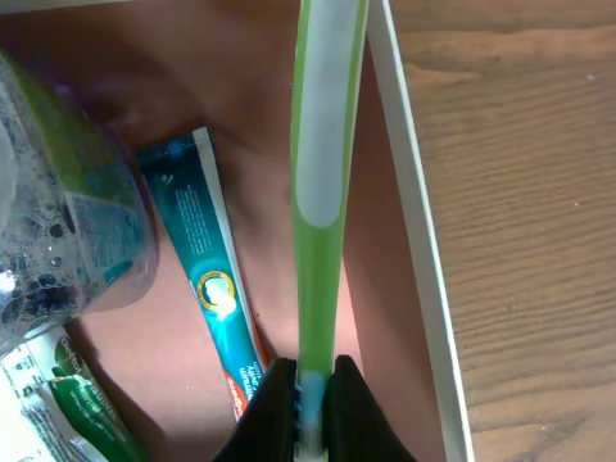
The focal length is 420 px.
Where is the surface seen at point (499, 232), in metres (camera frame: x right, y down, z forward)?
(0.095, 0.001, 0.208)

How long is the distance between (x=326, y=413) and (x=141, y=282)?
11.7cm

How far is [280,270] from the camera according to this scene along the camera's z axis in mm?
188

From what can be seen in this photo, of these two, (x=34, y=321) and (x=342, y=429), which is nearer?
(x=342, y=429)

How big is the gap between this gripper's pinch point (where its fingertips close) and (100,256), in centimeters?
5.6

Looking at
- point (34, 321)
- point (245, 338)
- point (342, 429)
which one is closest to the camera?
point (342, 429)

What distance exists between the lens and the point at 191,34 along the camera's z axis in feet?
0.604

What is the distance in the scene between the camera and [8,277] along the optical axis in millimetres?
78

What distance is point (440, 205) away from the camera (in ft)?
0.668

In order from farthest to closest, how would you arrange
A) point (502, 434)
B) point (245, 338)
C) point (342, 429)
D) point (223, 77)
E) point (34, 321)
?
point (502, 434)
point (223, 77)
point (245, 338)
point (34, 321)
point (342, 429)

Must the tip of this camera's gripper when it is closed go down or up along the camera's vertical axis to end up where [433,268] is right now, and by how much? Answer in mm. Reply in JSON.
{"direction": "up", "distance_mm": 24}

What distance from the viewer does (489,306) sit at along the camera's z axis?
0.680 ft

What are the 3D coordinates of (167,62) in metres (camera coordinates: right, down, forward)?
(-0.062, -0.074, 0.182)

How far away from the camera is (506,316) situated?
0.209 meters

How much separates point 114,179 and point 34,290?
6.3 centimetres

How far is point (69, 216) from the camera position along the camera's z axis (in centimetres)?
8.8

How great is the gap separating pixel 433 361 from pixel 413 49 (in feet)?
0.494

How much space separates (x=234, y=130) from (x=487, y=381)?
17.2cm

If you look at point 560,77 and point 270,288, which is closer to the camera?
point 270,288

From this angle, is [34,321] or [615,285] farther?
[615,285]

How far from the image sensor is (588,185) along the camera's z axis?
0.710 feet

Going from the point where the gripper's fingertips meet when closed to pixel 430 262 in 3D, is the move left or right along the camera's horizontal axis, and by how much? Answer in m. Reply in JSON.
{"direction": "right", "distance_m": 0.034}

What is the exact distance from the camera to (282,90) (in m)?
0.189

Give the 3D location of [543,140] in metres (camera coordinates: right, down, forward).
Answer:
(0.119, -0.046, 0.212)

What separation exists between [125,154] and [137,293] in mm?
59

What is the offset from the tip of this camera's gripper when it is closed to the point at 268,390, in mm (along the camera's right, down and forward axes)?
(-5, -5, -19)

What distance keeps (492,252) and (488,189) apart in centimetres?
3.1
